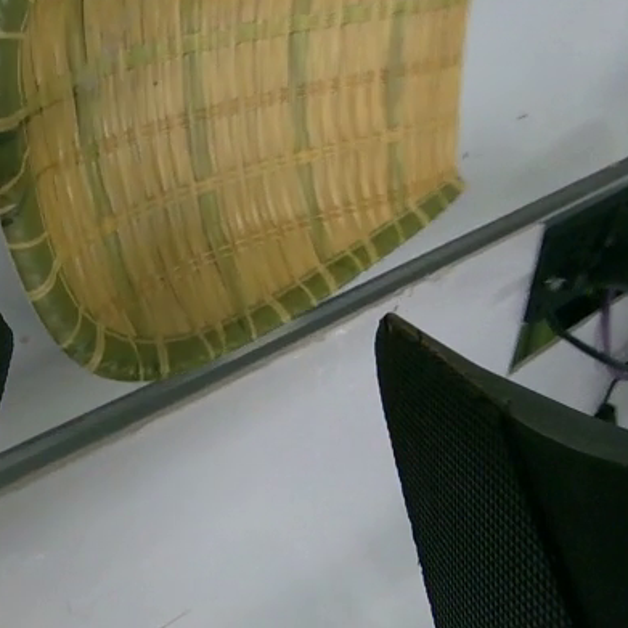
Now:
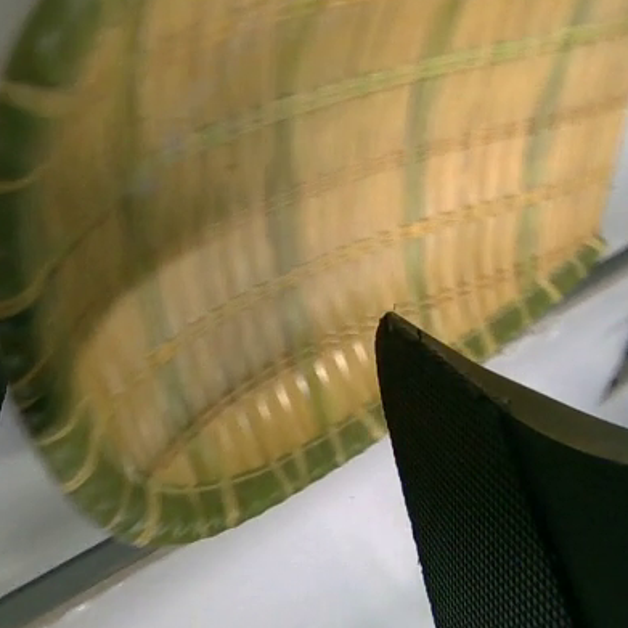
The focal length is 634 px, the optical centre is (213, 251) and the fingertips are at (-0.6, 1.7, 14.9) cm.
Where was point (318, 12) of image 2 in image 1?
out of view
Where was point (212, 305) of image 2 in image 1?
[145, 195]
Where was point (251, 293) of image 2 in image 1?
[176, 192]
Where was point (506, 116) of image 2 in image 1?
[363, 66]
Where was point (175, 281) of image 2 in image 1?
[115, 168]
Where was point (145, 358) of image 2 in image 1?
[94, 224]
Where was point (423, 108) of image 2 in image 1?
[297, 55]
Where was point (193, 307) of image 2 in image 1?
[129, 193]
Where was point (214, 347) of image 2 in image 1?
[148, 231]
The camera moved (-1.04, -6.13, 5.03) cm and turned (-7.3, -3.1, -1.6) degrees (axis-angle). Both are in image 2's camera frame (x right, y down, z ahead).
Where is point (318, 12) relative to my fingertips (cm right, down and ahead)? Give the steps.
Match in image 1: out of view, so can't triangulate
Depth ≈ 13.1 cm
Right of the camera = (x - centre x) · depth / focal length = (318 - 213) · 13.1 / 634 = 2.2 cm
Down from the camera = (y - centre y) · depth / focal length = (12 - 251) · 13.1 / 634 = -4.9 cm
From the fingertips = (right, down, depth) - fingertips = (2.2, -4.9, 13.1) - (-0.6, 1.7, 14.9) = (2.8, -6.6, -1.8) cm
Would the fingertips close on that exact spot? no
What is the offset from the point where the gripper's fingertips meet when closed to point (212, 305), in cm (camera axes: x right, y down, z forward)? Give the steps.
Match in image 1: (145, 195)
Lens distortion: small
Without the rotation = (145, 195) rotated by (7.3, 3.1, 1.6) degrees = (181, 111)
Disparity in y = 111 - 305 = -194 px
Pixels from centre = 111 - 251 = -140 px
Depth = (focal length · move down - pixels from centre · move ahead) / disparity = (634 · (-6.13) - (-140) · 5.03) / (-194) = (-3886.42 - (-704.2)) / (-194) = -3182.22 / (-194) = 16.4 cm
Right of the camera = (x - centre x) · depth / focal length = (212 - 213) · 16.4 / 634 = 0.0 cm
Down from the camera = (y - centre y) · depth / focal length = (305 - 251) · 16.4 / 634 = 1.4 cm
From the fingertips = (right, down, depth) - fingertips = (0.0, 1.4, 16.4) - (-0.6, 1.7, 14.9) = (0.6, -0.3, 1.5) cm
Would the fingertips close on that exact spot? maybe
